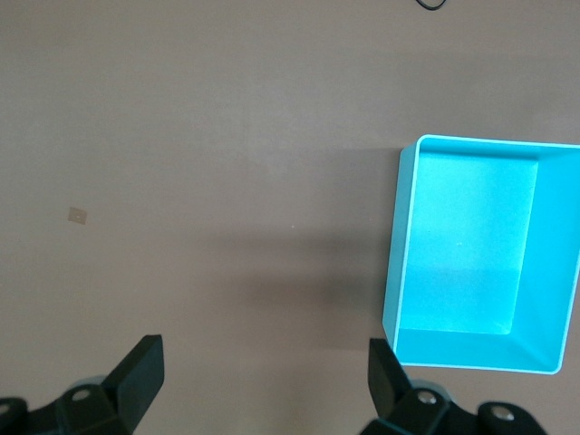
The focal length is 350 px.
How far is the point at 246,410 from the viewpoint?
609 millimetres

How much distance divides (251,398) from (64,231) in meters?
0.42

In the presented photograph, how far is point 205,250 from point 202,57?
0.30 metres

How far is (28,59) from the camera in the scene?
53.7 centimetres

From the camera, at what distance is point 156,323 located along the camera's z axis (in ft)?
1.94

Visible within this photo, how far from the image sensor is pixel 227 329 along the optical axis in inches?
23.23

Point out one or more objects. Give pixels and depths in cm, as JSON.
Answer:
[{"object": "turquoise bin", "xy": [401, 245], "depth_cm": 49.3}]

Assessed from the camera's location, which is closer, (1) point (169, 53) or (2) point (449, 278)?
(1) point (169, 53)

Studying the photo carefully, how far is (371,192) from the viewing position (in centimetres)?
55.7

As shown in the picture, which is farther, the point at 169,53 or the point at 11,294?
the point at 11,294

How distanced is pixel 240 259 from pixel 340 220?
174 mm

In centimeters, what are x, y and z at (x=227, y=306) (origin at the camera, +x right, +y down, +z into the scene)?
(-10.7, 14.7, 58.5)

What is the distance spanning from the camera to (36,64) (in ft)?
1.77

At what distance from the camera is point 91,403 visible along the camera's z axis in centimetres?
10.3

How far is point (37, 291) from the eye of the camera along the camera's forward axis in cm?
58.6

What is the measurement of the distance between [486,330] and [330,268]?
0.28m

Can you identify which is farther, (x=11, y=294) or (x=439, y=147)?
(x=11, y=294)

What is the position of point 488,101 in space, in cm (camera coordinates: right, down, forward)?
(30.4, -18.2, 53.7)
